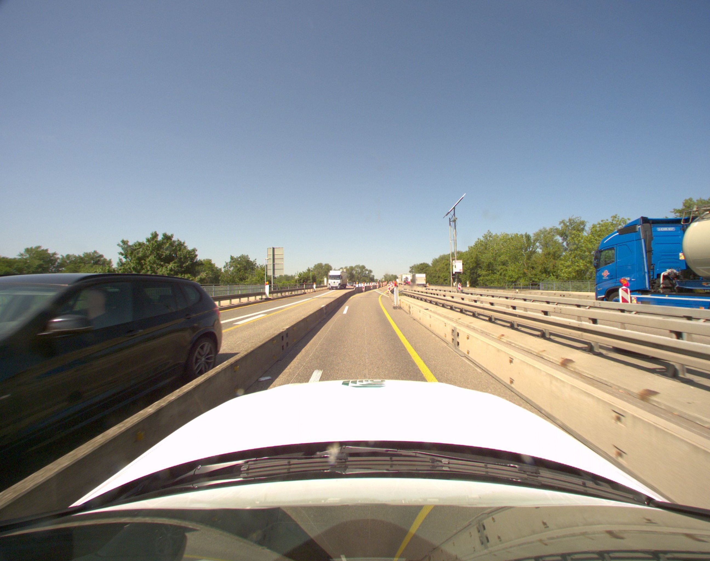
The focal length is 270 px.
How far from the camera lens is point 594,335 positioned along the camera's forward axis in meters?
4.71

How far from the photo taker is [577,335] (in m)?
5.09

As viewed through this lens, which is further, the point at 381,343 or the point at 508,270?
the point at 508,270

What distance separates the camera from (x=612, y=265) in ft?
38.4

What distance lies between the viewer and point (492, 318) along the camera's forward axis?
9.14 meters

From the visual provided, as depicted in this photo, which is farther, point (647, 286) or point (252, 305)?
point (252, 305)

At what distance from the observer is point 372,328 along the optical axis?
8653mm

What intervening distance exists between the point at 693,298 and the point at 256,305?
65.0ft

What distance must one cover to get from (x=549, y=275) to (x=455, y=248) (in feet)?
92.9

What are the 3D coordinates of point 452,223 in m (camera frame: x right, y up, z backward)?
(5.90, 3.50, -16.89)

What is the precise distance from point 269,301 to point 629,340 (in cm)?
2072

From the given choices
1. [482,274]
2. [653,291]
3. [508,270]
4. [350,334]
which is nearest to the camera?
[350,334]

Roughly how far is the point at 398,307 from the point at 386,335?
7.59 meters

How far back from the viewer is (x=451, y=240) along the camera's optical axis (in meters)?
17.1

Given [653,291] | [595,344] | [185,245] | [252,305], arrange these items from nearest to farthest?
[595,344], [653,291], [252,305], [185,245]

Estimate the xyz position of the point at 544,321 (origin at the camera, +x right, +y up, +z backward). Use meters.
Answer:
(4.25, -0.98, -6.10)

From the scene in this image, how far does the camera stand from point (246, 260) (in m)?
47.3

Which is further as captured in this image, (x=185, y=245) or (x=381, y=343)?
(x=185, y=245)

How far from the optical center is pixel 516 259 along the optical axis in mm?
52941

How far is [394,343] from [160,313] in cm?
471

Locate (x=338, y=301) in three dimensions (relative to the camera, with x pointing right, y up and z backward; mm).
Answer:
(-1390, -1447, -17511)

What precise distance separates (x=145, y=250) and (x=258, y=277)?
16.4 meters

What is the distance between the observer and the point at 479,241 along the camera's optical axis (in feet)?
194
